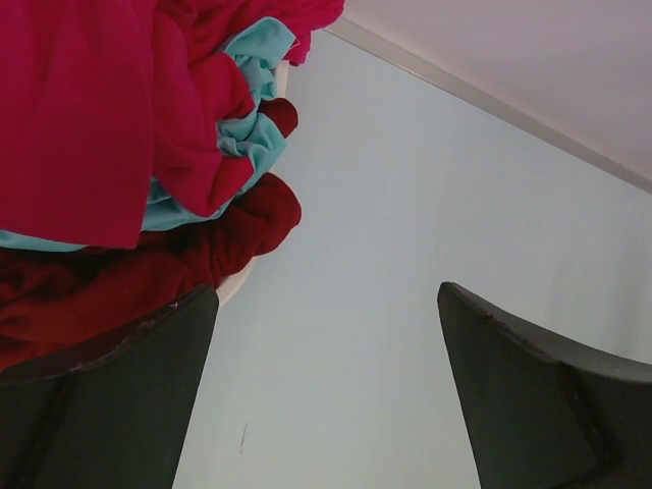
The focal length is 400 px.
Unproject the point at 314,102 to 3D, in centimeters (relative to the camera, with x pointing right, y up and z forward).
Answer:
(-1.4, 13.8, 37.7)

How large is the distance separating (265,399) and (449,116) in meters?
0.345

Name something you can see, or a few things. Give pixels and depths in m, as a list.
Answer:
- maroon shirt (112, 290): 0.197 m
- teal shirt (255, 138): 0.246 m
- crimson-pink shirt (71, 102): 0.151 m

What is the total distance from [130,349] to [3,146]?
0.114 metres

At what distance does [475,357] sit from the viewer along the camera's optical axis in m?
0.113

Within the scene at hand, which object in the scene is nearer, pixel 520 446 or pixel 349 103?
pixel 520 446

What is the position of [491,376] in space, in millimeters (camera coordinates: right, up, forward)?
(42, -33, 102)

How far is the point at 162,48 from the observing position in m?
0.170

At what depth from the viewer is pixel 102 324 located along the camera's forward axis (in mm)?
194

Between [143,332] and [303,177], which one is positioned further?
[303,177]

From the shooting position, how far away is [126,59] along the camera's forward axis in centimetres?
15.5

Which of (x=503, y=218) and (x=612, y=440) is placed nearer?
(x=612, y=440)

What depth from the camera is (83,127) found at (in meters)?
0.153

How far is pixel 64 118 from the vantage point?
151mm

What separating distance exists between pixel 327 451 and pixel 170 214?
26.4 centimetres

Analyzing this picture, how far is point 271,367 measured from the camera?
0.346 metres

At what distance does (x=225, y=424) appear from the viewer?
1.077 feet

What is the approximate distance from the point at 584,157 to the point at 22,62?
1.892ft
